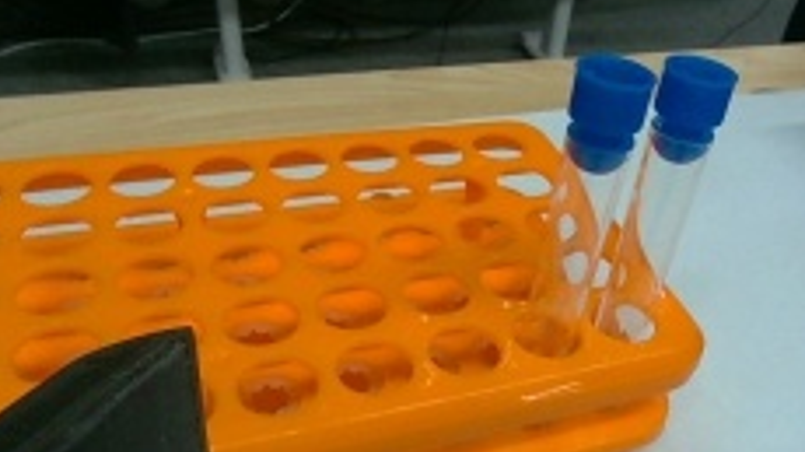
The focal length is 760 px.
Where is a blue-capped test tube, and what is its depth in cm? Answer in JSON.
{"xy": [694, 92], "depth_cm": 15.9}
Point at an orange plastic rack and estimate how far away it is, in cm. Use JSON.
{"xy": [341, 250], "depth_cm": 21.3}
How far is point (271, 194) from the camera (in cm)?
22.4
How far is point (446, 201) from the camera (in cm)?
24.7
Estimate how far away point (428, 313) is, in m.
0.20
